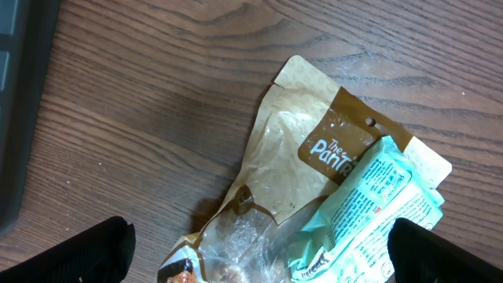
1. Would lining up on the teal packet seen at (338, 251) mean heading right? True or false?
True.
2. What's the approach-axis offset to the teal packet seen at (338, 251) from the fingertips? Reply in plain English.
The forward distance from the fingertips along the gripper's axis to the teal packet seen at (338, 251) is 0.051 meters.
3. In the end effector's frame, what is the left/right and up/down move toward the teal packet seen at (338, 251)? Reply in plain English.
The in-plane displacement from the gripper axis to the teal packet seen at (338, 251) amounts to 0.059 meters right and 0.070 meters down.
